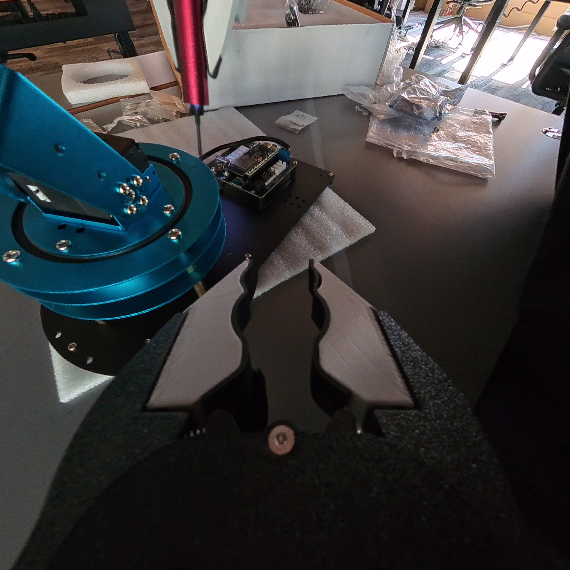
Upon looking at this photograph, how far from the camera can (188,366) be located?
72 mm

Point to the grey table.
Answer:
(432, 262)

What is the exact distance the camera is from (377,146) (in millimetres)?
333

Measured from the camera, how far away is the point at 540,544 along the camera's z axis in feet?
0.398

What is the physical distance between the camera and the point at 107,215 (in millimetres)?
115

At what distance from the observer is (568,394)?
0.146 metres

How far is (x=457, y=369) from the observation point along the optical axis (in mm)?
173

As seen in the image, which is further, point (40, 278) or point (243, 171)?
point (243, 171)

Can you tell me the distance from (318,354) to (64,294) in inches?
4.52

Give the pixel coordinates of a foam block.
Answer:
(98, 80)

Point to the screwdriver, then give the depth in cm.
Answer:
(191, 52), 17.3 cm

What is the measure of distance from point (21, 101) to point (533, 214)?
0.407m

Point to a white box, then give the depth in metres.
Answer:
(308,61), 0.364 metres

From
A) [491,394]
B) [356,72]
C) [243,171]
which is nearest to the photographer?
[491,394]

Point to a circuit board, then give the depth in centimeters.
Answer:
(256, 172), 22.8 centimeters

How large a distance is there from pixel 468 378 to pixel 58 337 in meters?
0.285

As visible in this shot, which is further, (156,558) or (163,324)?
(163,324)

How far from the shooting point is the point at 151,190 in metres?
0.134

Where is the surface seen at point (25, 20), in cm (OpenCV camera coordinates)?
(-80.8, -82.2, 74.4)

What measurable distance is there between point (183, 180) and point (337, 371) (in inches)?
5.70

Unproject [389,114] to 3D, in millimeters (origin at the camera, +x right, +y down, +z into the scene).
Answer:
(163, -266, 373)

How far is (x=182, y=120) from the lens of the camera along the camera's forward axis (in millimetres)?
345
